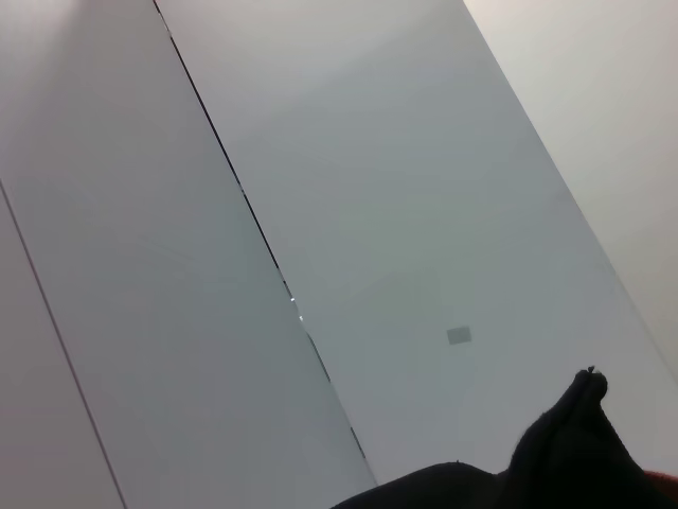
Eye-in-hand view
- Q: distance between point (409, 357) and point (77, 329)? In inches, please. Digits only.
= 15.9
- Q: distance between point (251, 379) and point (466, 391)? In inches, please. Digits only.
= 10.3
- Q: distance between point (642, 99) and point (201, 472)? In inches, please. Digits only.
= 24.9
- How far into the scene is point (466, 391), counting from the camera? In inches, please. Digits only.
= 31.2
